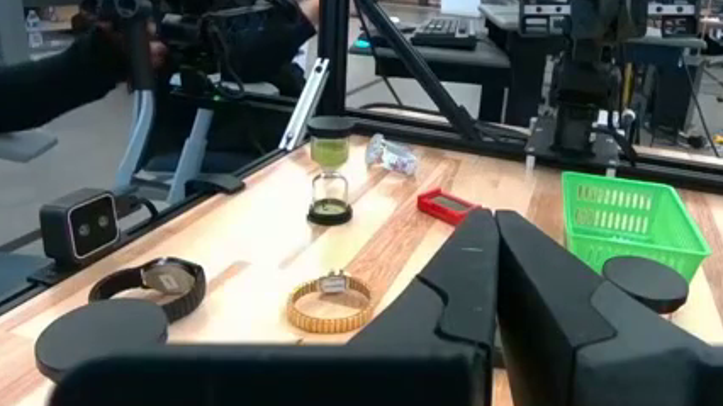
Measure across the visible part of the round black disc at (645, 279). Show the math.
Physical span ≈ 4.6 cm
Edge pixels: (612, 258), (684, 303)
Span in pixels = √((684 - 612)² + (303 - 258)²) = 85 px
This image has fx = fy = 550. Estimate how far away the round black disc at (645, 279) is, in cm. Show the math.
Distance = focal length × physical span / span in pixels = 550 × 4.6 / 85 = 29.8 cm
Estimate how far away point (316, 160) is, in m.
0.538
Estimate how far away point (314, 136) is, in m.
0.527
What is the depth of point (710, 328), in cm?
43.0
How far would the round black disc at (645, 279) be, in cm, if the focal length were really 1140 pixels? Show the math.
Distance = focal length × physical span / span in pixels = 1140 × 4.6 / 85 = 61.7 cm
